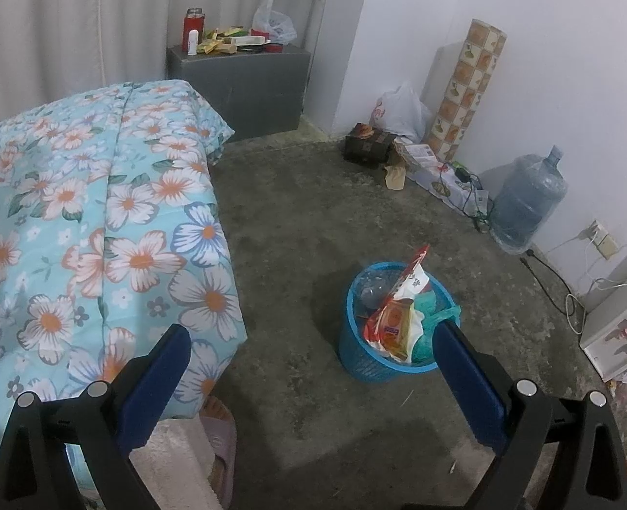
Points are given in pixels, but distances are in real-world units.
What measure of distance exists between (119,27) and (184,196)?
3.566 ft

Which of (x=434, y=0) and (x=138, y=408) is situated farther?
(x=434, y=0)

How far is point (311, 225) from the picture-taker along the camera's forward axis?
983 mm

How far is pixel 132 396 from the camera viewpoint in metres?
0.062

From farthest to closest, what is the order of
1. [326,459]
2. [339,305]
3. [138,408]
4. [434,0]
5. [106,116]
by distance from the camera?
[434,0]
[339,305]
[326,459]
[106,116]
[138,408]

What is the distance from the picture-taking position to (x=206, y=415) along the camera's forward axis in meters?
0.514

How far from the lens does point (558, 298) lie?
992 mm

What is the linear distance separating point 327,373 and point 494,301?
2.155ft

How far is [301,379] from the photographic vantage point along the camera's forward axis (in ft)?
2.168

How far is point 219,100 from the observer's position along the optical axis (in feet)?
3.342

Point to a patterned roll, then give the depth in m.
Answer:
(466, 90), 1.040 m

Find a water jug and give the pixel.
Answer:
(527,199)

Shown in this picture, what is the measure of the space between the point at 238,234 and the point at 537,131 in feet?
4.300

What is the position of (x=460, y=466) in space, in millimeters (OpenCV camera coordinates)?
(374, 540, 553)

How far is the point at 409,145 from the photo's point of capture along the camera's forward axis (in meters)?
1.244

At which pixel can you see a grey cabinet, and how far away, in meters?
(240, 82), 1.006 meters

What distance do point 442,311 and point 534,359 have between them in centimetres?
59.5

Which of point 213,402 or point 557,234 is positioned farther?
point 557,234

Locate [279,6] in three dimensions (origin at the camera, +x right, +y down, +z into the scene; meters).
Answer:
(-0.157, -1.184, 1.061)

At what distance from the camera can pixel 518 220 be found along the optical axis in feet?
3.397

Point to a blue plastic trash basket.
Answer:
[364, 362]
